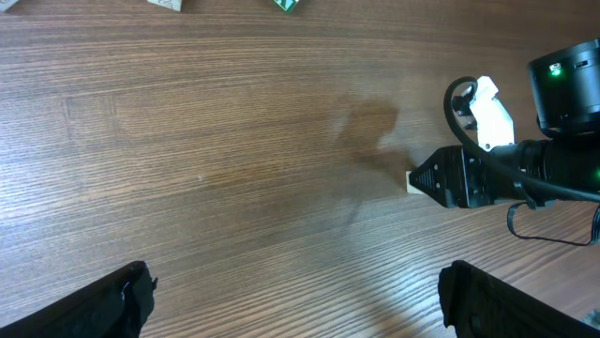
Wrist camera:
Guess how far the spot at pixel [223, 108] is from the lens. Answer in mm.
Approx. 322 millimeters.
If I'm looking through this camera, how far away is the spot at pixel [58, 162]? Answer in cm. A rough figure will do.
Approx. 27 centimeters.
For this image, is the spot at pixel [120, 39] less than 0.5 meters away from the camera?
Yep.
